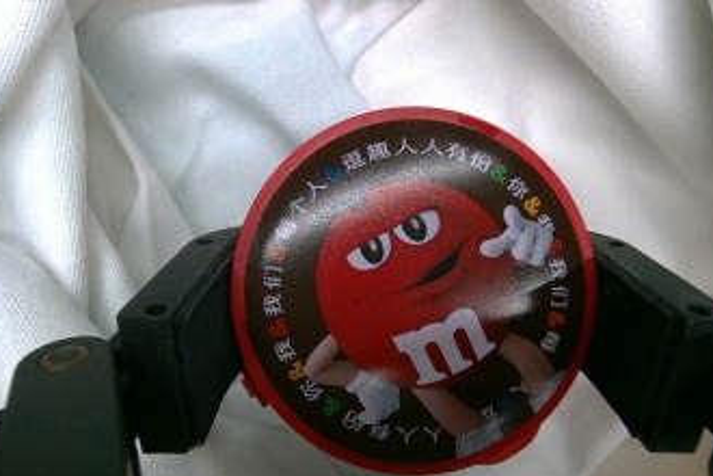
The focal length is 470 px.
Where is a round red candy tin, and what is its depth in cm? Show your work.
Position in the image: (413, 297)
Endpoints: (413, 109), (413, 472)
Span in pixels = 472 - 109 = 363 px
Real span ≈ 6.5 cm
Distance = focal length × real span / span in pixels = 470 × 6.5 / 363 = 8.4 cm
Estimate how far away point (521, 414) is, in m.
0.09
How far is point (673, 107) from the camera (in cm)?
13.2
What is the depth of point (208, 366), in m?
0.08
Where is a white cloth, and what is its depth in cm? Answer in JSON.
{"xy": [115, 113], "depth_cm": 15.1}
